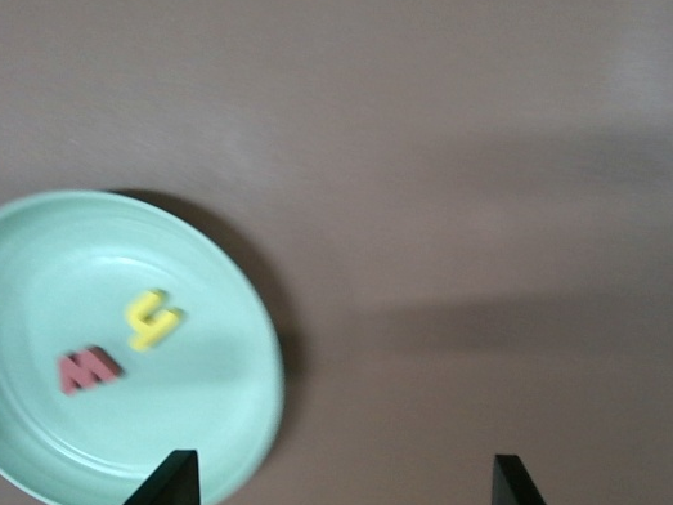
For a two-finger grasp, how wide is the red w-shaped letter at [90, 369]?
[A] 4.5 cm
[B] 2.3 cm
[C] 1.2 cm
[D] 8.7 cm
[B]

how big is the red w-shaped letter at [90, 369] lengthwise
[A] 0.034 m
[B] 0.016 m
[A]

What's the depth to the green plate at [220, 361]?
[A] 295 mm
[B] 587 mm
[A]

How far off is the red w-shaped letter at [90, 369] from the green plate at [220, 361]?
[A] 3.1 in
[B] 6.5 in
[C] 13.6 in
[A]

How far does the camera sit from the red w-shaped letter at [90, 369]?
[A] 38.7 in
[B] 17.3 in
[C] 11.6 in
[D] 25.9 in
[C]

